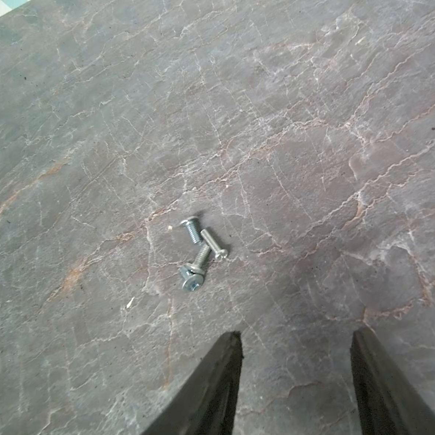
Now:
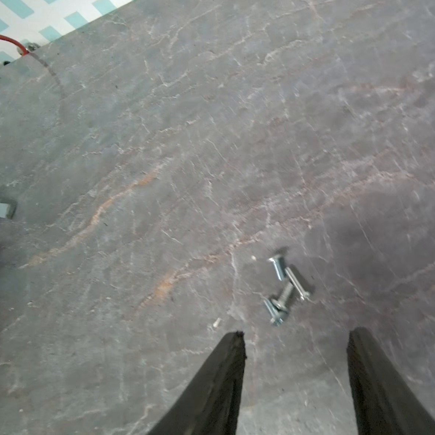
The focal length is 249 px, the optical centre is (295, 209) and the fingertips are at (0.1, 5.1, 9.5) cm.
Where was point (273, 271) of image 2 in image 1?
[188, 235]
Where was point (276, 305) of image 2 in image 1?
[190, 269]
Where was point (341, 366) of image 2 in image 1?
[260, 320]
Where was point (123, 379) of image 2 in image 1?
[23, 388]
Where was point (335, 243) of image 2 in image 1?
[252, 197]
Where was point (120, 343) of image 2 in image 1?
[20, 347]
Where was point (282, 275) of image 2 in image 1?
[197, 238]
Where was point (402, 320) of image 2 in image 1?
[319, 261]
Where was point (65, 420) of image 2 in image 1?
out of view
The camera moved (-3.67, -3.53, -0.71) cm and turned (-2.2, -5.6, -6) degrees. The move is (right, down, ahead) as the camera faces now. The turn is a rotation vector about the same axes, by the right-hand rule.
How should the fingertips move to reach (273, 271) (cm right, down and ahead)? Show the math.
Same point in image 1: (188, 235)
Lens distortion: small
With the camera's turn undone = (188, 235) rotated by (2.2, 5.6, 6) degrees = (214, 215)
Disparity in x = 214 − 273 = -59 px
Pixels from centre = 214 − 295 = -81 px
Depth = (focal length × move right − pixels from centre × move ahead) / disparity = (249 × (-3.67) − (-81) × (-0.71)) / (-59) = (-913.83 − 57.51) / (-59) = -971.34 / (-59) = 16.5 cm
Right of the camera ≈ -1.5 cm
Down from the camera ≈ 3.9 cm
Offset = (right, down, depth) − fingertips = (-1.5, 3.9, 16.5) − (0.1, 5.1, 9.5) = (-1.6, -1.2, 7.0) cm
Would closing now pinch that exact spot? no
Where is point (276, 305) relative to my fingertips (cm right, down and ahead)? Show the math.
Same point in image 1: (190, 269)
Lens distortion: small
With the camera's turn undone = (190, 269) rotated by (2.2, 5.6, 6) degrees = (213, 247)
Disparity in x = 213 − 276 = -63 px
Pixels from centre = 213 − 295 = -82 px
Depth = (focal length × move right − pixels from centre × move ahead) / disparity = (249 × (-3.67) − (-82) × (-0.71)) / (-63) = (-913.83 − 58.22) / (-63) = -972.05 / (-63) = 15.4 cm
Right of the camera ≈ -1.2 cm
Down from the camera ≈ 5.6 cm
Offset = (right, down, depth) − fingertips = (-1.2, 5.6, 15.4) − (0.1, 5.1, 9.5) = (-1.3, 0.5, 5.9) cm
Would closing now pinch that exact spot? no
